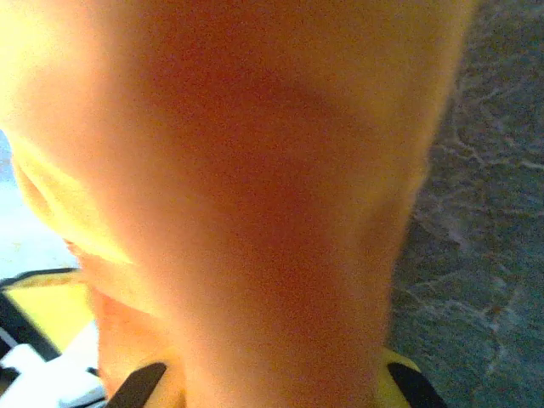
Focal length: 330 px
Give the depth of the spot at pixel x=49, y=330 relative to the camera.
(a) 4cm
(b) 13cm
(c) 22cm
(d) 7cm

c

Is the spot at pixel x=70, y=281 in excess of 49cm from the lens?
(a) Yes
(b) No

b

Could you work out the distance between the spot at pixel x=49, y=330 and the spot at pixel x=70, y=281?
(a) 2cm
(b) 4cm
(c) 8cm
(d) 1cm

b

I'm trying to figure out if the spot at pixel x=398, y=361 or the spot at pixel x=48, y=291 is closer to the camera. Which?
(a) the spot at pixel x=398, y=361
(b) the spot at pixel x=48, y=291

a

